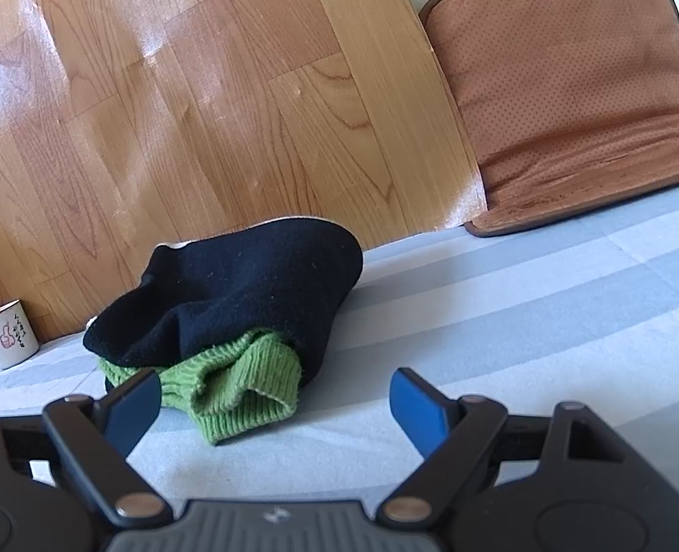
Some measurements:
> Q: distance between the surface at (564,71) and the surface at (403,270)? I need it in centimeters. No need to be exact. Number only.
30
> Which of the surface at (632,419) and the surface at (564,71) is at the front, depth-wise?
surface at (632,419)
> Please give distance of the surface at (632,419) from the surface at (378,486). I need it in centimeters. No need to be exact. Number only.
11
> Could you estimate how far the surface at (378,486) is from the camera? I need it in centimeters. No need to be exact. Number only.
17
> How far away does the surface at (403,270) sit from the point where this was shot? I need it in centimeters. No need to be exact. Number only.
41
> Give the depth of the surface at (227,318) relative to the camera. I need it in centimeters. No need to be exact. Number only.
25
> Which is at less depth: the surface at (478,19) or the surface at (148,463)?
surface at (148,463)
